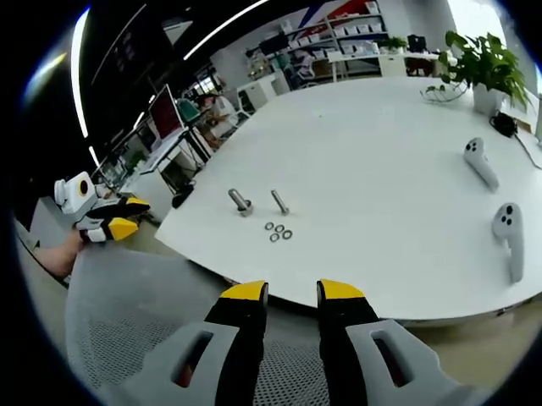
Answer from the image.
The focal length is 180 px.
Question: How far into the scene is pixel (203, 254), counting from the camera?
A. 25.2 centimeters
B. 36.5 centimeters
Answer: B. 36.5 centimeters

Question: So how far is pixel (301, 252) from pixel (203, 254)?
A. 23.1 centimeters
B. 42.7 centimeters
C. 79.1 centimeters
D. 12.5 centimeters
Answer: A. 23.1 centimeters

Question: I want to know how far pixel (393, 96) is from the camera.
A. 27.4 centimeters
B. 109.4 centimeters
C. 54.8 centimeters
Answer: C. 54.8 centimeters

